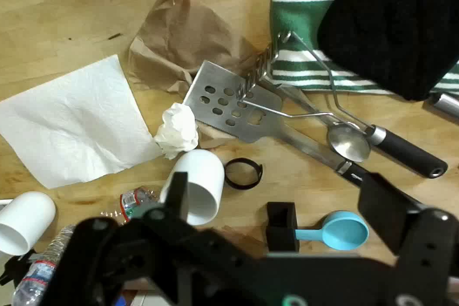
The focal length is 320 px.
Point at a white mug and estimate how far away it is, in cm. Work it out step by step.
Location: (16, 228)
Opposite edges: (13, 199), (26, 252)
Apparent size = √((26 - 13)² + (252 - 199)²) = 55 px
True size ≈ 10.0 cm
Distance from the camera = focal length × true size / apparent size = 320 × 10.0 / 55 = 58.2 cm
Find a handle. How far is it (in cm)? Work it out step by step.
Location: (395, 146)
Opposite edges: (366, 130), (442, 173)
Apparent size = √((442 - 366)² + (173 - 130)²) = 87 px
True size ≈ 12.2 cm
Distance from the camera = focal length × true size / apparent size = 320 × 12.2 / 87 = 44.9 cm
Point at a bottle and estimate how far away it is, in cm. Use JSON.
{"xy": [29, 290], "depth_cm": 52.4}
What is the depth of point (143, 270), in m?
0.12
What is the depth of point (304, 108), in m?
0.43
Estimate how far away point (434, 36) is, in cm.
34.3
